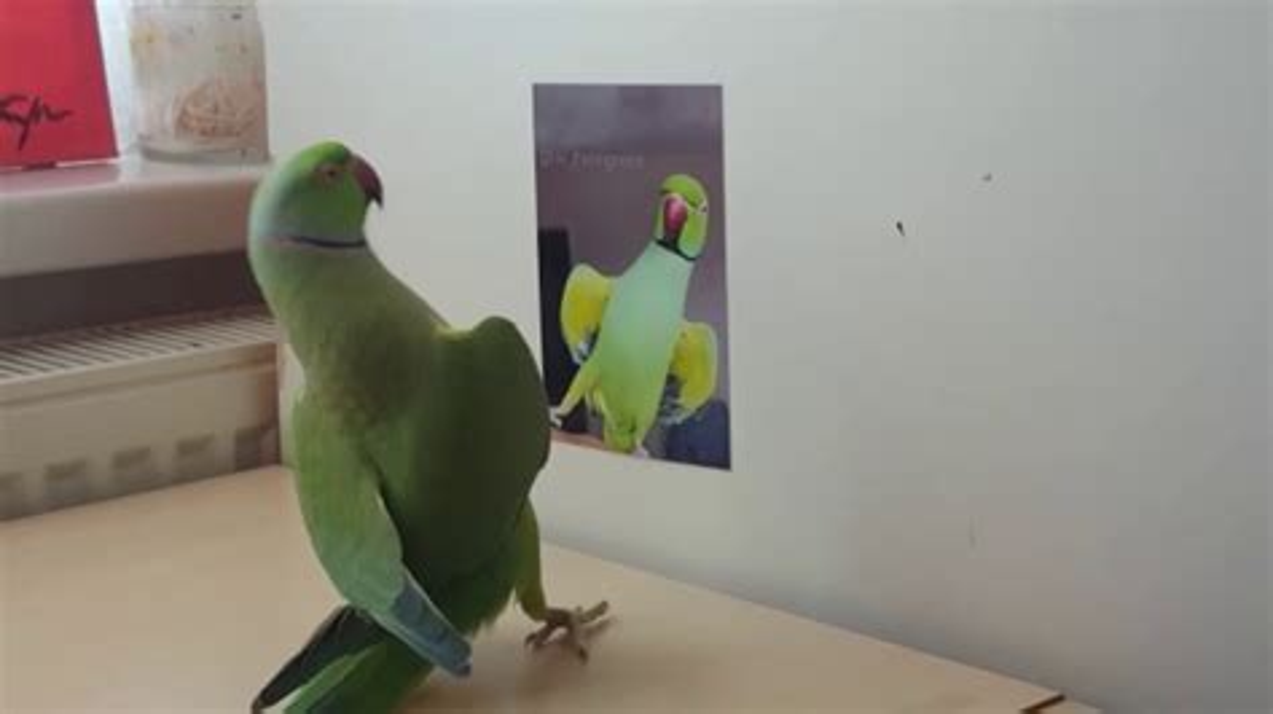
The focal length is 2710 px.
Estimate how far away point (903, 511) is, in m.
1.159
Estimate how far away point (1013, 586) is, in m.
1.125
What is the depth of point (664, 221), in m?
1.218
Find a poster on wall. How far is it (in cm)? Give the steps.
Location: (635, 269)
Opposite edges: (619, 87), (651, 457)
Size in the image = √((651 − 619)² + (457 − 87)²) = 371 px
Real size ≈ 17.0 cm
Depth = focal length × real size ÷ size in the image = 2710 × 17.0 ÷ 371 = 124.2 cm
